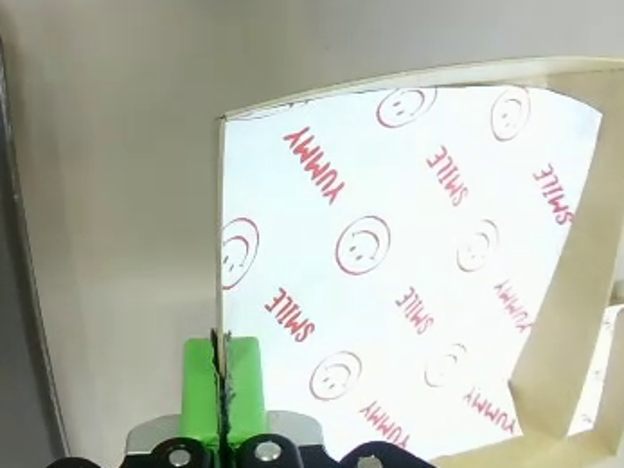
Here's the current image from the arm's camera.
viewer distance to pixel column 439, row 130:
0.166 m.
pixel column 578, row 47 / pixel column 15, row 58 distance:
0.333 m.
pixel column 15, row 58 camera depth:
0.308 m.
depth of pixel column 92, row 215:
0.347 m.
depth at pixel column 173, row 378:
0.392 m.
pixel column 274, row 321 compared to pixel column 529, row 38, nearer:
Pixel column 274, row 321.
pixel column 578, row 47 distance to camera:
0.376 m.
